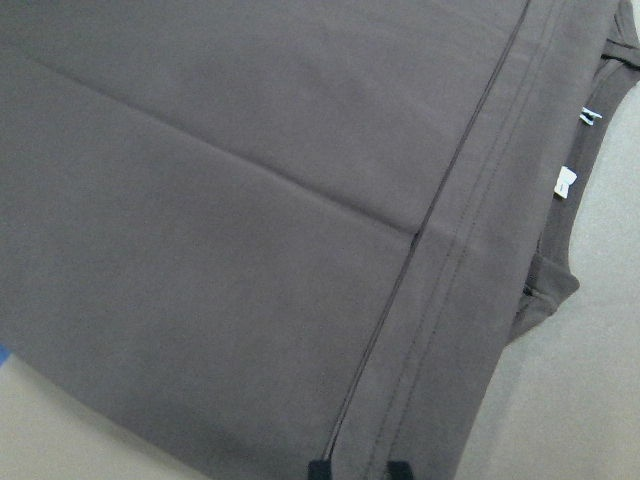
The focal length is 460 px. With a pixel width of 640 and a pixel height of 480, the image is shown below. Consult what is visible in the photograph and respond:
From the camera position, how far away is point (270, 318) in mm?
190

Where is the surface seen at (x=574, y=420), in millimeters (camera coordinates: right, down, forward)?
(107, 77, 194)

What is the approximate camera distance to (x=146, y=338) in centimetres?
17.9

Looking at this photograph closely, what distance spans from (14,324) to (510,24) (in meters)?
0.31

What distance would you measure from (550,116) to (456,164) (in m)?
0.07

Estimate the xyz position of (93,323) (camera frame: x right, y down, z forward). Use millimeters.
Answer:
(-88, 33, 178)

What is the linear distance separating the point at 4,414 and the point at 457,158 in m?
0.22

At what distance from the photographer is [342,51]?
25.7cm

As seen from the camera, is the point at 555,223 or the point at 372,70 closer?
the point at 555,223

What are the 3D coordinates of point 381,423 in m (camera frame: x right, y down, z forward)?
(0.024, 0.072, 0.181)

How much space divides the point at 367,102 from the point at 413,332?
12.3cm

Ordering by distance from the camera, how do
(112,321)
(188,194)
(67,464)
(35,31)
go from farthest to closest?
1. (35,31)
2. (188,194)
3. (112,321)
4. (67,464)

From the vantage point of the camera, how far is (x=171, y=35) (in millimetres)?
242

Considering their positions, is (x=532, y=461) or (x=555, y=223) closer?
(x=532, y=461)

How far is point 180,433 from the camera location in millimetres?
168

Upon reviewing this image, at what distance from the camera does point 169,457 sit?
0.16 m

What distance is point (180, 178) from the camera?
20.9cm

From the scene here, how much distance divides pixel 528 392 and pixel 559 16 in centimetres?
24.3

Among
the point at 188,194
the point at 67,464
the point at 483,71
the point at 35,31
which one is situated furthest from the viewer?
the point at 483,71

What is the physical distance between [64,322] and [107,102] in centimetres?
10.6

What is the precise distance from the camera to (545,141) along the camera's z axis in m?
0.26

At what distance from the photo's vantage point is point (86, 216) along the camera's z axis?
195 mm
